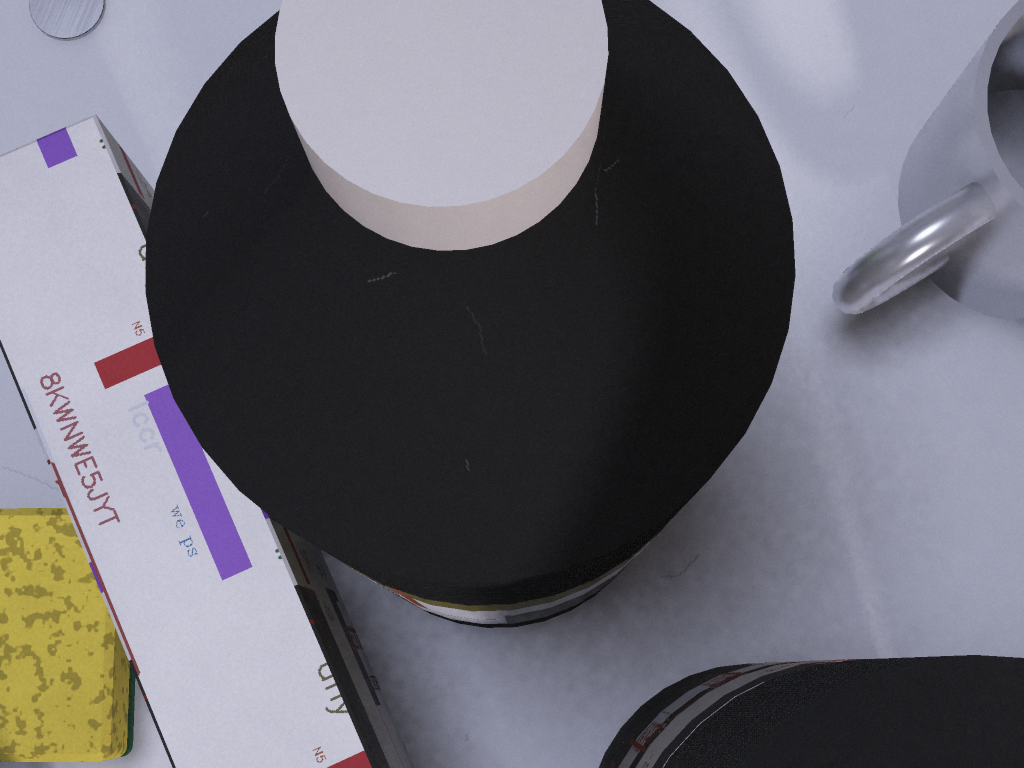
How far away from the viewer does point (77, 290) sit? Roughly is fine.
37 cm
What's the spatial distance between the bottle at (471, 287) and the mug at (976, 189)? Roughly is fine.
25 cm
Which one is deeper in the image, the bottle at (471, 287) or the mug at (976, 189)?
the mug
